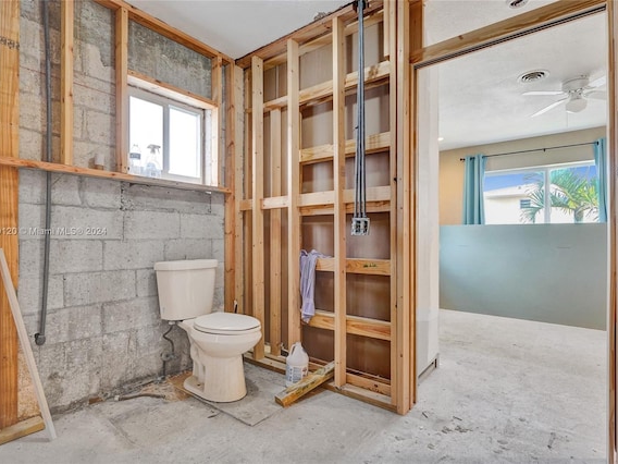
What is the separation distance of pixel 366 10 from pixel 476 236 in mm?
3524

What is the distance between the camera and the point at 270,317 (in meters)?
2.83

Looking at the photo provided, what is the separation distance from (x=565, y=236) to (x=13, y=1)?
5210mm

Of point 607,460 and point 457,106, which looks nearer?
point 607,460

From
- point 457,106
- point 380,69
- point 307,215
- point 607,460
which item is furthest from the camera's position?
point 457,106

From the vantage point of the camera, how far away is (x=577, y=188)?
4623 millimetres

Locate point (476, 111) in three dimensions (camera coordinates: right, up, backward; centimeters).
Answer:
(192, 138, -397)

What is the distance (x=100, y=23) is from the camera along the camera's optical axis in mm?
2147

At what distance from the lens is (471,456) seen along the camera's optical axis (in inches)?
62.5

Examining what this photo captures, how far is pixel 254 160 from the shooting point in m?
2.79

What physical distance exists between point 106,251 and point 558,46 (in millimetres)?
3555

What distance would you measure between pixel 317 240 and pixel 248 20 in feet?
5.12

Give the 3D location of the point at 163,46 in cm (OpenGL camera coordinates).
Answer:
(-102, 131, -248)

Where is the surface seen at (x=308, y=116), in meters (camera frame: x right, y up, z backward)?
(0.00, 0.86, -2.60)

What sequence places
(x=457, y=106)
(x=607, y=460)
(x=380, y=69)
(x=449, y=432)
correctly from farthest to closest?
(x=457, y=106)
(x=380, y=69)
(x=449, y=432)
(x=607, y=460)

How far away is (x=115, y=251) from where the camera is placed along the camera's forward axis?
2.20 meters

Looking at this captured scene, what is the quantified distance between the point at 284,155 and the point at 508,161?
3869mm

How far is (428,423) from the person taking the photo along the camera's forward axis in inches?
74.0

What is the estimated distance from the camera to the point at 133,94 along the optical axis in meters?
2.40

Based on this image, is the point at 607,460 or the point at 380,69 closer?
the point at 607,460

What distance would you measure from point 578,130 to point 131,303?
17.9ft

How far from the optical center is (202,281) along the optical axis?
2.43 m

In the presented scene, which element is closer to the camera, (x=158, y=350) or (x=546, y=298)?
(x=158, y=350)
